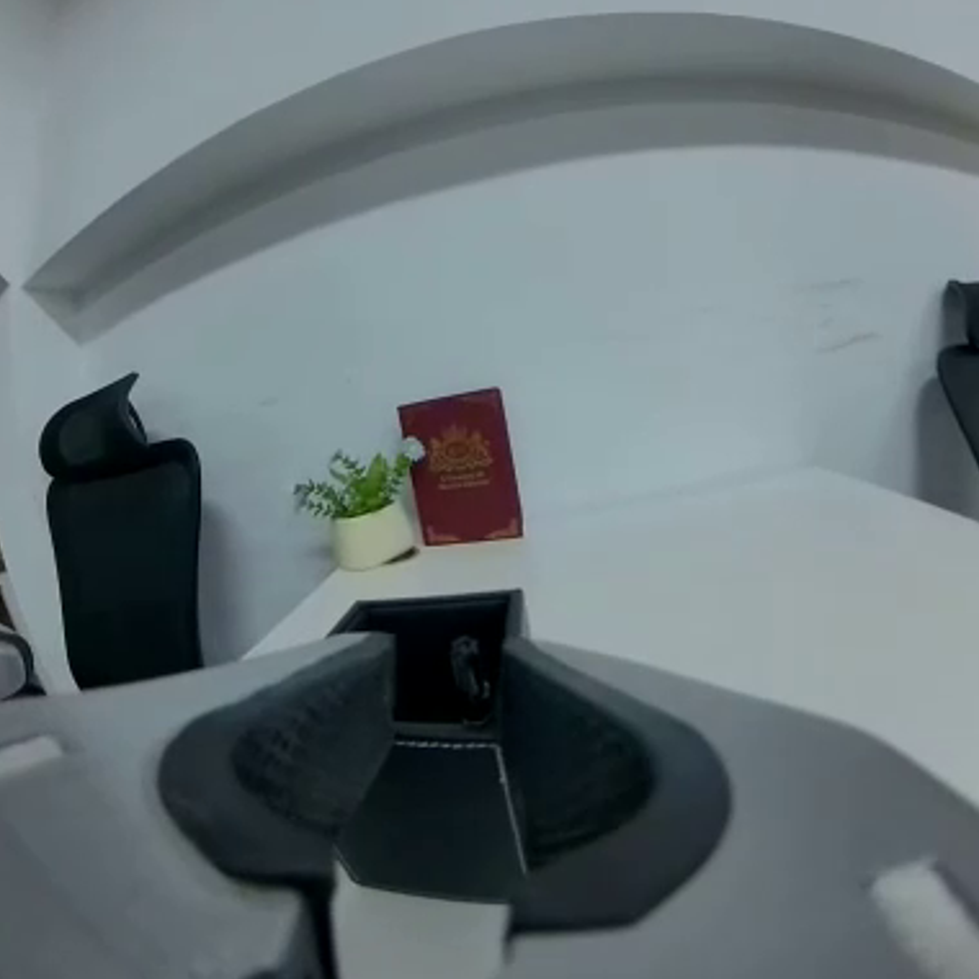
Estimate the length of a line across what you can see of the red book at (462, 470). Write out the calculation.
Real size ≈ 14.7 cm
Edges: (414, 480), (510, 461)
Size in pixels = √((510 − 414)² + (480 − 461)²) = 98 px
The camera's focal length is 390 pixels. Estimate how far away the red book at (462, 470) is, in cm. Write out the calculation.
Depth = focal length × real size ÷ size in pixels = 390 × 14.7 ÷ 98 = 58.5 cm
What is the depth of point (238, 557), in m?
0.74
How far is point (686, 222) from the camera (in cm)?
52.0
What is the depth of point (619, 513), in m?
0.56
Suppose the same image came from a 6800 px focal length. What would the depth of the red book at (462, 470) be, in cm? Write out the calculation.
Depth = focal length × real size ÷ size in pixels = 6800 × 14.7 ÷ 98 = 1020.0 cm
